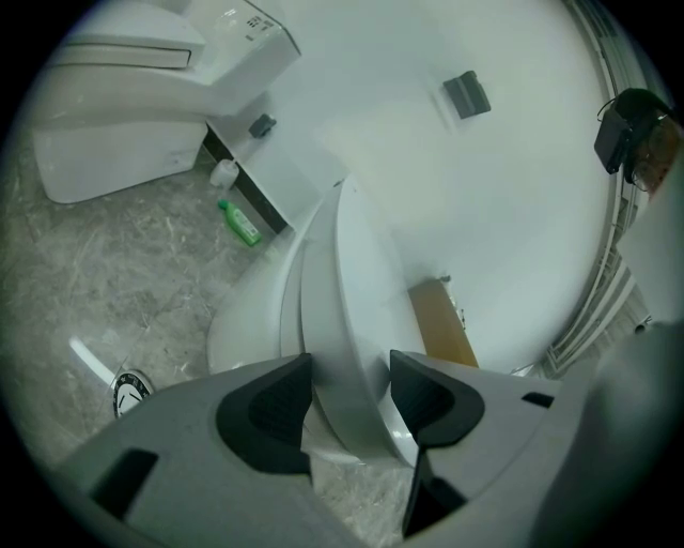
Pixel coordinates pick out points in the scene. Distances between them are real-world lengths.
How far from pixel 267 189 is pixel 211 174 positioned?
277 mm

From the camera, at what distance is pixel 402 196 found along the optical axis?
2.142 feet

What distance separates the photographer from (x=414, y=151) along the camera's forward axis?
0.533m

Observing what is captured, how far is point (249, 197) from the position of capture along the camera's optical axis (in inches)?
27.28

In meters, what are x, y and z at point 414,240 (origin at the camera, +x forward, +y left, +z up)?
(0.774, -0.337, 0.172)

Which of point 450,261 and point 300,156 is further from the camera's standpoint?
point 450,261

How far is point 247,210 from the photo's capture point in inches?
26.80

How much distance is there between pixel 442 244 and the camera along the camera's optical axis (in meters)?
0.771

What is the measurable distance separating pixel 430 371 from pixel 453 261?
0.957 metres

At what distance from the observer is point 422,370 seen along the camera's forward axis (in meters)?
0.066

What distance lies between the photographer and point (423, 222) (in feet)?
2.337

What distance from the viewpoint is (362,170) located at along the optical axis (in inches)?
23.81

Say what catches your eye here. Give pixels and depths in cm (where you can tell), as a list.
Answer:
- round drain cover [131,391]
- green bottle [243,224]: 59.0 cm

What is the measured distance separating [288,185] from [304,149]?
0.177 metres

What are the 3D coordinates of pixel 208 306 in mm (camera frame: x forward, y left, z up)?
(405, 428, -100)

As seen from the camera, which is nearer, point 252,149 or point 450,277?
point 252,149

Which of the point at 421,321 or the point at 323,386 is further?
the point at 421,321

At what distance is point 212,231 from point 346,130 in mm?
647
